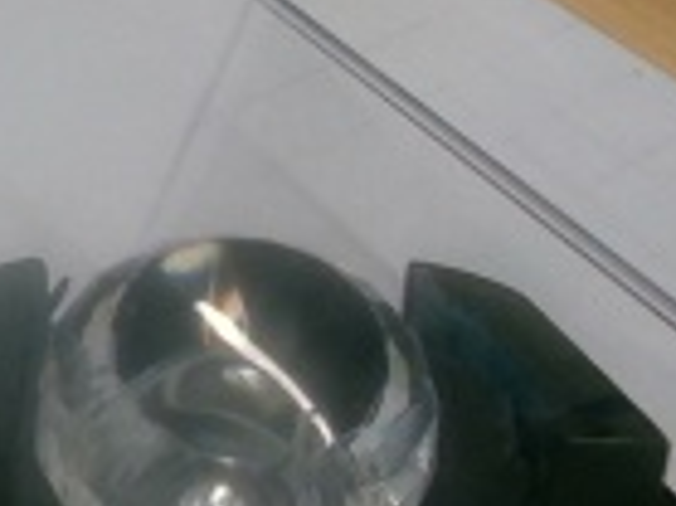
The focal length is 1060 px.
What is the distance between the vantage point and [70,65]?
34.6 cm

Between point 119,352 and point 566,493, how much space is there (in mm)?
38

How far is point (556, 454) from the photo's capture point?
3.16 inches

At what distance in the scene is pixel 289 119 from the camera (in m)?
0.23

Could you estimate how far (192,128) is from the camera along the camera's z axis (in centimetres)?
33.5

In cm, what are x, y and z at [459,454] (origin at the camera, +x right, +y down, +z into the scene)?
(1.0, 1.8, 9.5)

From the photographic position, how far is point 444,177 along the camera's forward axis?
0.21 m

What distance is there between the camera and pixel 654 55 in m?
0.44

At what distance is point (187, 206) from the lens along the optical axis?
9.88 inches

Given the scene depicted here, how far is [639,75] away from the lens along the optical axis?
39.4cm

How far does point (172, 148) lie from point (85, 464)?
0.25 metres

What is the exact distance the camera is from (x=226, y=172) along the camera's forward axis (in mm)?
242

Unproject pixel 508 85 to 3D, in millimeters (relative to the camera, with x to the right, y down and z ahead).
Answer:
(55, -56, 378)

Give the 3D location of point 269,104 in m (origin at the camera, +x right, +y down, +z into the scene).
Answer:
(-0.016, -0.032, 0.233)
